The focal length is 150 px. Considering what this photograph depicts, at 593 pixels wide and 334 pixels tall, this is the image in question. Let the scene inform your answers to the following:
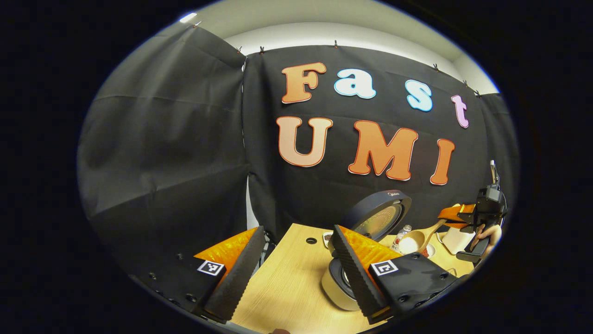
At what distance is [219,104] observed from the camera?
69.2cm

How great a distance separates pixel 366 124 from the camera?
0.682 m

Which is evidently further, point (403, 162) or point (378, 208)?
point (403, 162)

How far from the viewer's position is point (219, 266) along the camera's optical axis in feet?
0.208

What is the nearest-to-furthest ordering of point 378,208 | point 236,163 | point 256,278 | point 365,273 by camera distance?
point 365,273
point 378,208
point 256,278
point 236,163

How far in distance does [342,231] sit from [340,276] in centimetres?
32.4

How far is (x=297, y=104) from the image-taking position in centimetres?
79.7

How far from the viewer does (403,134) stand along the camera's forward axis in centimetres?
62.5

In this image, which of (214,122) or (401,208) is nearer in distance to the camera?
(401,208)

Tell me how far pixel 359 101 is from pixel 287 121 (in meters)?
0.437

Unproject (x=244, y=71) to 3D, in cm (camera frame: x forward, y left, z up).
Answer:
(83.0, 38.7, 83.5)

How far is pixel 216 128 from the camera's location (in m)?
0.701

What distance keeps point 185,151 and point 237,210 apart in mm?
553

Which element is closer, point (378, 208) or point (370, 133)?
point (378, 208)

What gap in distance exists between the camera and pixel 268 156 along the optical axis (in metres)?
0.976

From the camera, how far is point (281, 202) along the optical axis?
3.461ft

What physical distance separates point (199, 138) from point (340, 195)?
83.3 centimetres

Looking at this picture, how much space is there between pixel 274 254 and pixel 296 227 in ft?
0.954

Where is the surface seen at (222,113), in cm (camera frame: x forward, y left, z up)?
(72.4, 42.9, 36.4)

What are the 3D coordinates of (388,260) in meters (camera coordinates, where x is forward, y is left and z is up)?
(0.064, -0.060, -0.067)

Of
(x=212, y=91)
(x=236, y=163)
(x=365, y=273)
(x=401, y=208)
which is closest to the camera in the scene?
(x=365, y=273)

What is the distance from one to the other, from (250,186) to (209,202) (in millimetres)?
375

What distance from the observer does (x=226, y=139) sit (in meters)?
0.783
